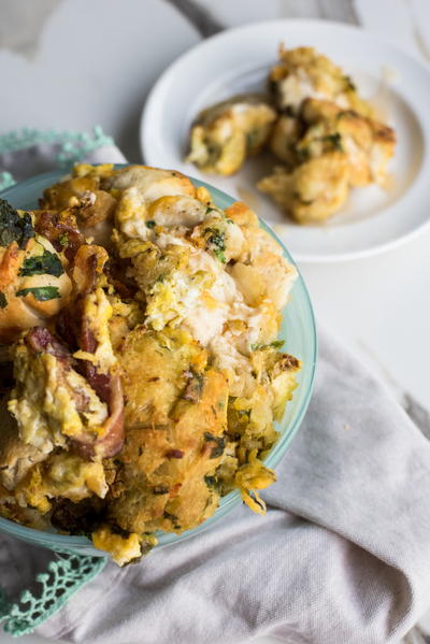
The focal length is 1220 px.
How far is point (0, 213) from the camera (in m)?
0.522
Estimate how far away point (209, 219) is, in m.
0.566
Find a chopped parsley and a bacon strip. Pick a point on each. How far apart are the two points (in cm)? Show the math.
Chopped parsley: at (40, 292), depth ~ 52.7 cm
Bacon strip: at (100, 388), depth ~ 51.6 cm
Offset in the image plane ~ 4.9 cm
Depth offset = 52.7 - 51.6 = 1.1 cm
Straight-line distance = sqrt(offset in the image plane**2 + depth offset**2) = sqrt(4.9**2 + 1.1**2) = 5.0 cm
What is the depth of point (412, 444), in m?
0.697
